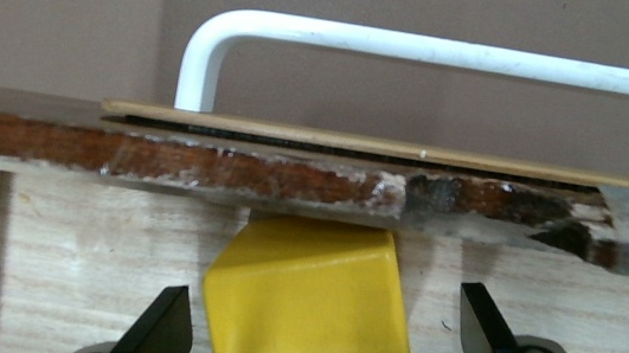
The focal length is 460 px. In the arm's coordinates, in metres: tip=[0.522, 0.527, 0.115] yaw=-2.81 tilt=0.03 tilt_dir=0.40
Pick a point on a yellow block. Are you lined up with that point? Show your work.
Yellow block: pixel (309, 314)
Where the gripper would land: (325, 293)
Gap right in the picture: about 0.001 m
Gap up in the picture: about 0.021 m, ignoring height (the point only appears below the landing spot because of the viewpoint)
Picture right, in the arm's axes = (cos(yaw), sin(yaw)) = (cos(-2.81), sin(-2.81)) = (-0.946, -0.326)
Picture up, in the arm's axes = (-sin(yaw), cos(yaw)) = (0.326, -0.946)
Move = gap right * picture right + gap up * picture up = 0.001 * (-0.946, -0.326) + 0.021 * (0.326, -0.946) = (0.006, -0.020) m
Target = tip + move = (0.522, 0.527) + (0.006, -0.020) = (0.528, 0.507) m
Distance to move = sqrt(0.006^2 + (-0.020)^2) = 0.021 m
Lined up (within 0.02 m)? 0.021 >= 0.02, so no
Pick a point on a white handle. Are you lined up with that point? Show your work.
White handle: pixel (448, 53)
Where the gripper would land: (325, 293)
Gap right in the picture: about 0.038 m
Gap up in the picture: about 0.083 m
Picture right, in the arm's axes = (cos(yaw), sin(yaw)) = (cos(-2.81), sin(-2.81)) = (-0.946, -0.326)
Picture up, in the arm's axes = (-sin(yaw), cos(yaw)) = (0.326, -0.946)
Move = gap right * picture right + gap up * picture up = 0.038 * (-0.946, -0.326) + 0.083 * (0.326, -0.946) = (-0.009, -0.091) m
Target = tip + move = (0.522, 0.527) + (-0.009, -0.091) = (0.513, 0.436) m
Distance to move = sqrt((-0.009)^2 + (-0.091)^2) = 0.091 m
Lined up (within 0.02 m)? 0.091 >= 0.02, so no
